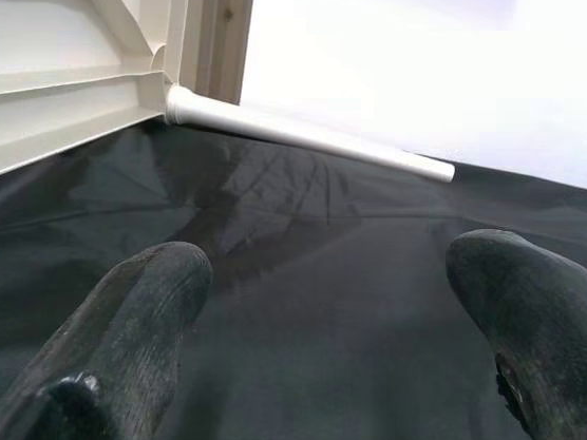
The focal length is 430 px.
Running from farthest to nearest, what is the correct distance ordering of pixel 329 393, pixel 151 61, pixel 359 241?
pixel 151 61 → pixel 359 241 → pixel 329 393

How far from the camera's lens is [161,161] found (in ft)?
1.274

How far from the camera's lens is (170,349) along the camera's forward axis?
76 mm

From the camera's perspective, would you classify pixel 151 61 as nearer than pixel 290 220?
No

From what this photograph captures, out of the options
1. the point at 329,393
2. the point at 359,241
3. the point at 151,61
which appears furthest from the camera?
the point at 151,61

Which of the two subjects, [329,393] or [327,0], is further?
[327,0]

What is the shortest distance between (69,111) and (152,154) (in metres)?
0.082

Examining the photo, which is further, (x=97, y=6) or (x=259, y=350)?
(x=97, y=6)

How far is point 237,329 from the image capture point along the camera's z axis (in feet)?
0.624

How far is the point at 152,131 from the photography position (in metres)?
0.474

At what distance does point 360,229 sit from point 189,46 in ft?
1.156

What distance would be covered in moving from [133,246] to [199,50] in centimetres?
39.3

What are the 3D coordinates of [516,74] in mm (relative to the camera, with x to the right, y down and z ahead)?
(294, -192, 557)

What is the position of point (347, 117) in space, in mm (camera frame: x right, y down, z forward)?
(76, -143, 594)

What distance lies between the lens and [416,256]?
0.974 ft

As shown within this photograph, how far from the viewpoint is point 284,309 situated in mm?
209

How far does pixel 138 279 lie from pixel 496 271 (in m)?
0.067

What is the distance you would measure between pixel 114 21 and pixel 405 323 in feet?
1.128

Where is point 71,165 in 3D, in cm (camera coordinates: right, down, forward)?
(-17.4, -4.3, 33.4)

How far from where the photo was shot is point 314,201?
0.370 m

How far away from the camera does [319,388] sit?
167mm

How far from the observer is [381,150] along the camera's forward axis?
513 millimetres

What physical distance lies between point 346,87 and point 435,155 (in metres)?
0.156
